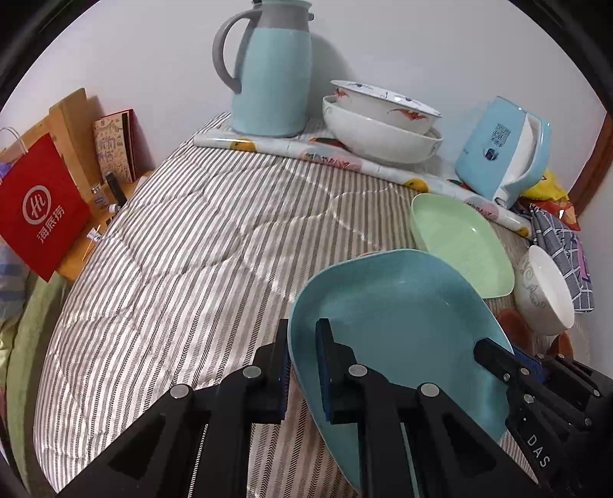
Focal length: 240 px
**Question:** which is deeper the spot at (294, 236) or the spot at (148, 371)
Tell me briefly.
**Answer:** The spot at (294, 236) lies farther out.

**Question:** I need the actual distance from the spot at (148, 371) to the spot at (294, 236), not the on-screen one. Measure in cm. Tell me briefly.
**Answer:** About 17.6 centimeters apart.

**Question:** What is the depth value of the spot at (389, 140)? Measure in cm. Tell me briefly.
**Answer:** That's 24.8 centimeters.

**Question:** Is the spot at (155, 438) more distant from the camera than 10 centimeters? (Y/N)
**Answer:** N.

